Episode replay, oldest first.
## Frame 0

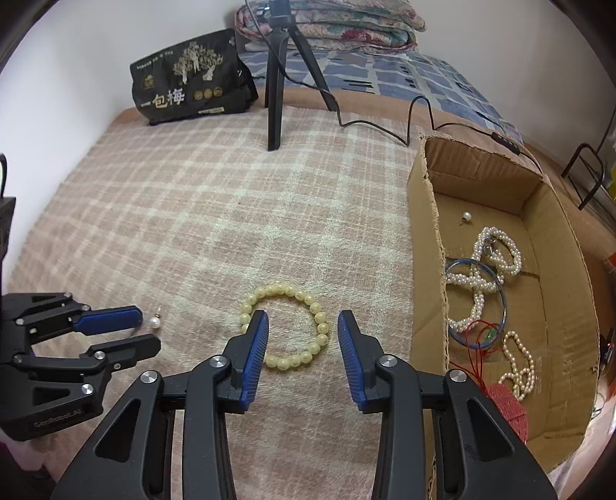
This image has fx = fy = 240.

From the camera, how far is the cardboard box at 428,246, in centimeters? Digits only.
13.1
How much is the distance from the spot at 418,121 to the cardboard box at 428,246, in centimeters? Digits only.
27.6
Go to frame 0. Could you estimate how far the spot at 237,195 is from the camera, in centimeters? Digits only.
21.8
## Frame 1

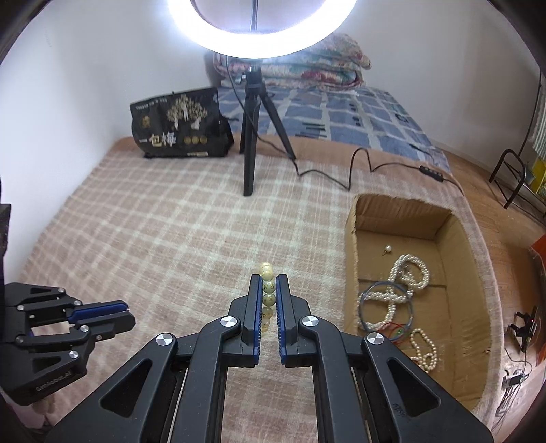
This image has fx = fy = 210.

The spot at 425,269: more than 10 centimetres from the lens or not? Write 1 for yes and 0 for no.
1
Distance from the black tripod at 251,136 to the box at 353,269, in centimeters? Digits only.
23.6
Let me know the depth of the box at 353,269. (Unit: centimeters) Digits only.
18.1
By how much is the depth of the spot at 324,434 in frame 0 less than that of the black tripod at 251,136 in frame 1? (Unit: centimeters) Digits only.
18.4
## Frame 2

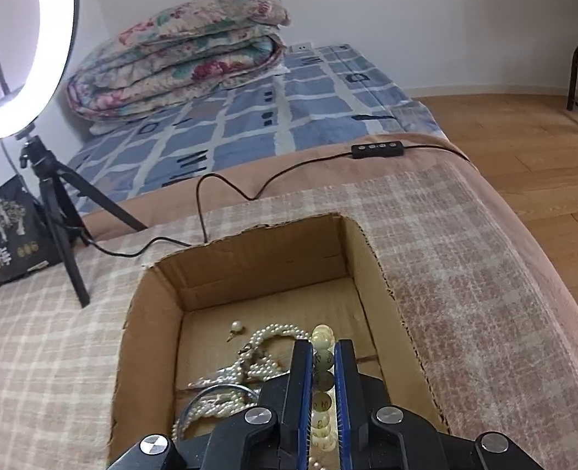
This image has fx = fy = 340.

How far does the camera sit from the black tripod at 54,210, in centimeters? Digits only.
32.2
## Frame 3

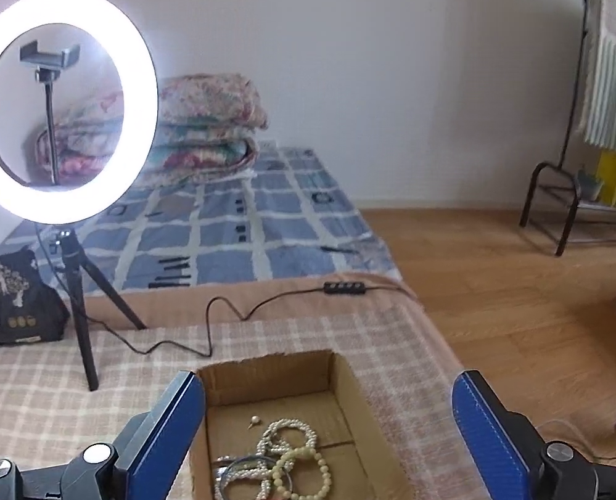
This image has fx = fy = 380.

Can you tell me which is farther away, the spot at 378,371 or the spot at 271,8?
spot at 271,8
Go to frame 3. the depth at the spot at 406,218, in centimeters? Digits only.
172.9
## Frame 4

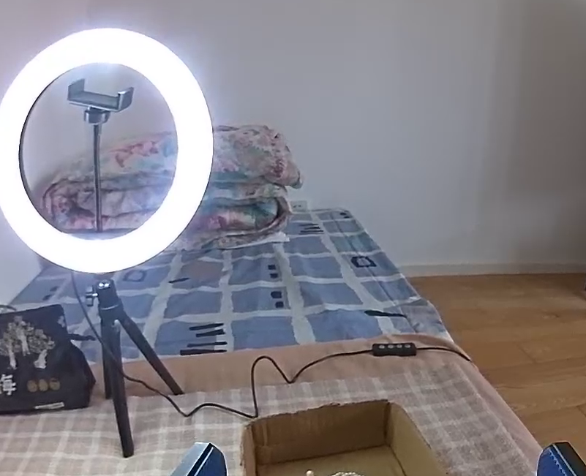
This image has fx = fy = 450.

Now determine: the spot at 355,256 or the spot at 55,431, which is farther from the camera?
spot at 355,256
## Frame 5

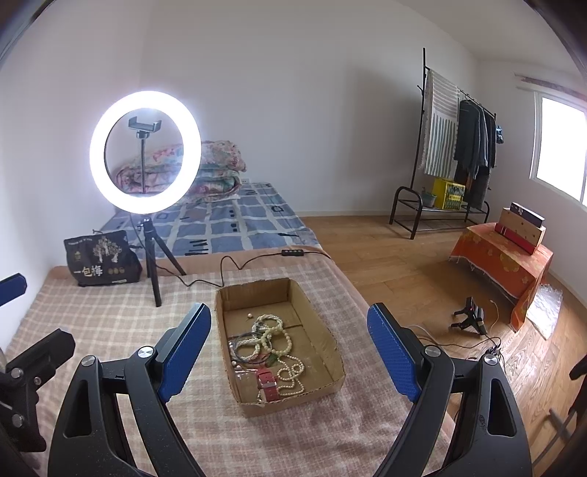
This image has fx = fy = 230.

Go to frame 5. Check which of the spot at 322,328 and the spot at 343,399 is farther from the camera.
spot at 322,328
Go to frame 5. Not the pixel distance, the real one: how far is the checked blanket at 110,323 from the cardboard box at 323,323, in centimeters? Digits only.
46.3
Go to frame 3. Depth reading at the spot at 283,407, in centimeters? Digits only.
40.4
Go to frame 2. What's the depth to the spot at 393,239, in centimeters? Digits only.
29.9
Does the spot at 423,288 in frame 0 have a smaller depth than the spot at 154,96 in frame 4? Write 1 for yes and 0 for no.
1
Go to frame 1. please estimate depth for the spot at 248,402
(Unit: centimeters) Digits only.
14.8
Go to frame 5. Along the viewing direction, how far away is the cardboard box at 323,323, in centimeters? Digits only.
37.2
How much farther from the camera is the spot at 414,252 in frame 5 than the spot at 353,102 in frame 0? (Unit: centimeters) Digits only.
113.2
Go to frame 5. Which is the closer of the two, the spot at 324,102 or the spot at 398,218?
spot at 324,102
